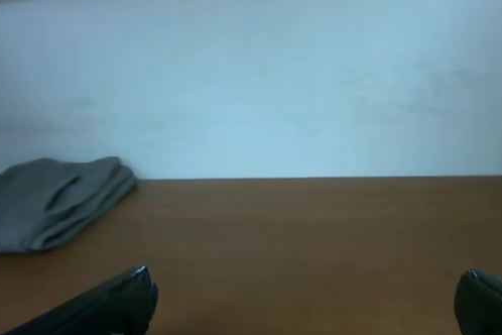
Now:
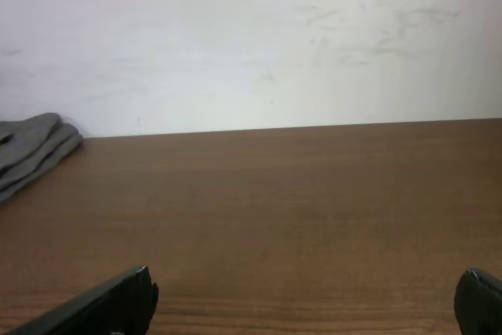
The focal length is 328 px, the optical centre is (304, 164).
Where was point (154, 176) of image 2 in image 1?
[200, 220]
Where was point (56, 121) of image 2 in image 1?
[117, 164]
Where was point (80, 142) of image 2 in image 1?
[135, 184]
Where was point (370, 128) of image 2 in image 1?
[405, 181]
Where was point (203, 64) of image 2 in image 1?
[249, 117]
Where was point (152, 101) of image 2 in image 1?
[201, 149]
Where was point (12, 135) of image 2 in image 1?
[80, 176]
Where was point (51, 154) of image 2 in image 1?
[110, 195]
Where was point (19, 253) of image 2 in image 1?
[82, 290]
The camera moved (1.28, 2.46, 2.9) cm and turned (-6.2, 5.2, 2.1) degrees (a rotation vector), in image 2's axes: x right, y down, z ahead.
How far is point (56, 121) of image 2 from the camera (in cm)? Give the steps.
Match in image 1: (117, 164)
Lens distortion: small
Without the rotation = (117, 164) rotated by (6.2, -5.2, -2.1) degrees = (74, 135)
Parallax in x = 74 - 56 = 18 px
Pixels from centre = 74 - 304 = -230 px
Depth = (focal length * move right - pixels from centre * move ahead) / parallax = (328 * 1.28 - (-230) * 2.9) / 18 = (419.84 - (-667)) / 18 = 1086.84 / 18 = 60.4 cm
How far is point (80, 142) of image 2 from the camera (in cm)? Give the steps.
Match in image 1: (135, 184)
Lens distortion: small
Without the rotation = (135, 184) rotated by (6.2, -5.2, -2.1) degrees = (96, 156)
Parallax in x = 96 - 80 = 16 px
Pixels from centre = 96 - 304 = -208 px
Depth = (focal length * move right - pixels from centre * move ahead) / parallax = (328 * 1.28 - (-208) * 2.9) / 16 = (419.84 - (-603.2)) / 16 = 1023.04 / 16 = 63.9 cm
